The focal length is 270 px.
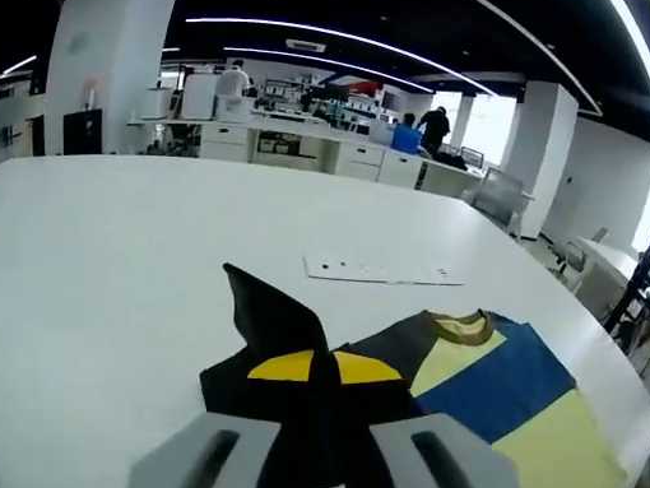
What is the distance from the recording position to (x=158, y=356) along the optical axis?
21.3 centimetres

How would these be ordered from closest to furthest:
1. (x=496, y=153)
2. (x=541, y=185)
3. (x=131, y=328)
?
(x=131, y=328), (x=541, y=185), (x=496, y=153)

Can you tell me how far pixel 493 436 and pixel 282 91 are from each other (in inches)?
259.86

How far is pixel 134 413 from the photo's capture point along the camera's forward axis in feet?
0.499

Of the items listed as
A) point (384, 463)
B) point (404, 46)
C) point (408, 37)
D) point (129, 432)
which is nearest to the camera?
point (384, 463)

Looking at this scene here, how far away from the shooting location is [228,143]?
1.958m

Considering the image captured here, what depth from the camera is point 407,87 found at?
586.5 centimetres

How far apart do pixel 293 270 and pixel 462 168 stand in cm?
270.0

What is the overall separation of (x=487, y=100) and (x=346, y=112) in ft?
11.141

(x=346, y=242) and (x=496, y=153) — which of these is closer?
(x=346, y=242)

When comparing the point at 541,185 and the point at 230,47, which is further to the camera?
the point at 230,47

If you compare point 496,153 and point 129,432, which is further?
point 496,153

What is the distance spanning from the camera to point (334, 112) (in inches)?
204.89

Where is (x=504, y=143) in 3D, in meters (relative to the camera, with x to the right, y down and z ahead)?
(3.687, -2.047, 4.353)

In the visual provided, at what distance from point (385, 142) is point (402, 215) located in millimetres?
2173

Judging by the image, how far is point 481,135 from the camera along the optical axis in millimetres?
5000

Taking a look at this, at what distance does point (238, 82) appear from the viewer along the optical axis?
3.397 metres

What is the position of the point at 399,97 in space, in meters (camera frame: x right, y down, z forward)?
(1.539, -2.992, 4.786)

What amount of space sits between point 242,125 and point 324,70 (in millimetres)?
5013

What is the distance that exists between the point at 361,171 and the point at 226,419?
2.336 m

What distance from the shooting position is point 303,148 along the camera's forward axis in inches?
183.33

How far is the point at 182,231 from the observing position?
0.424 metres

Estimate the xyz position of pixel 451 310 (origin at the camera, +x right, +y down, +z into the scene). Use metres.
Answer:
(0.199, 0.104, 0.381)
